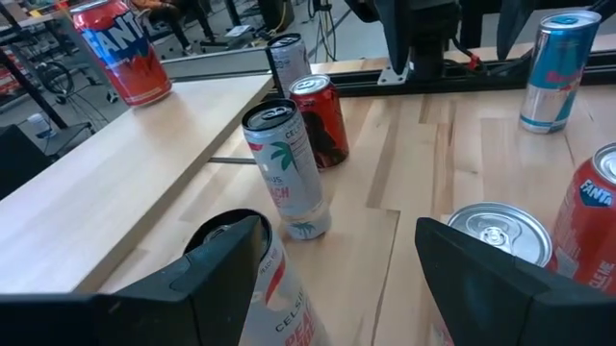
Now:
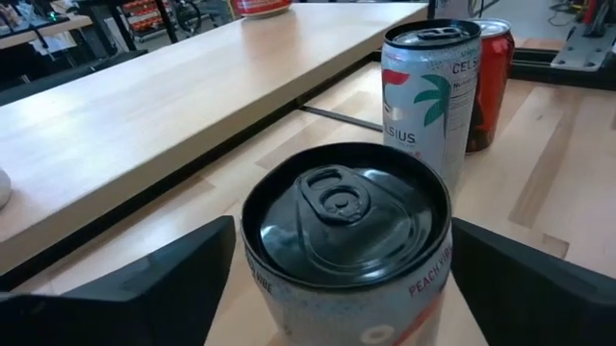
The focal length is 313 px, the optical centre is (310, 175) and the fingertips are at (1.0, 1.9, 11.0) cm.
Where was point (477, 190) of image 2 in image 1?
[345, 191]
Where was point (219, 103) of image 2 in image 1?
[144, 198]
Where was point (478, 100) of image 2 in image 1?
[325, 130]
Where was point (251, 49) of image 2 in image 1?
[152, 139]
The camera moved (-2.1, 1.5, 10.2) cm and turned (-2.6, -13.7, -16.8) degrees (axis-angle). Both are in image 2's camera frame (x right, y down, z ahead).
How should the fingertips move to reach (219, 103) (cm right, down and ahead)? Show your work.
Match in image 1: (144, 198)
Lens distortion: small
With the camera's turn undone = (144, 198) rotated by (2.6, 13.7, 16.8) degrees = (232, 148)
Parallax in y = 148 − 103 = 45 px
Pixels from centre = 148 − 175 = -27 px
Depth = (focal length × move down − pixels from centre × move ahead) / parallax = (313 × 1.5 − (-27) × 10.2) / 45 = (469.5 − (-275.4)) / 45 = 744.9 / 45 = 16.6 cm
Right of the camera = (x − centre x) × depth / focal length = (219 − 310) × 16.6 / 313 = -4.8 cm
Down from the camera = (y − centre y) × depth / focal length = (103 − 175) × 16.6 / 313 = -3.8 cm
From the fingertips = (right, down, depth) − fingertips = (-4.8, -3.8, 16.6) − (1.0, 1.9, 11.0) = (-5.8, -5.7, 5.6) cm
Is that point where the fingertips would close? no
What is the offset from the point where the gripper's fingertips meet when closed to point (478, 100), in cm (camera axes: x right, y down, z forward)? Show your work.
Match in image 1: (325, 130)
Lens distortion: small
With the camera's turn undone = (325, 130) rotated by (2.6, 13.7, 16.8) degrees = (417, 131)
Parallax in x = 417 − 478 = -61 px
Pixels from centre = 417 − 310 = 107 px
Depth = (focal length × move right − pixels from centre × move ahead) / parallax = (313 × (-2.1) − 107 × 10.2) / (-61) = (-657.3 − 1091.4) / (-61) = -1748.7 / (-61) = 28.7 cm
Right of the camera ≈ 15.6 cm
Down from the camera ≈ -7.0 cm
From the fingertips = (right, down, depth) − fingertips = (15.6, -7.0, 28.7) − (1.0, 1.9, 11.0) = (14.6, -8.9, 17.7) cm
Is that point where the fingertips would close? no
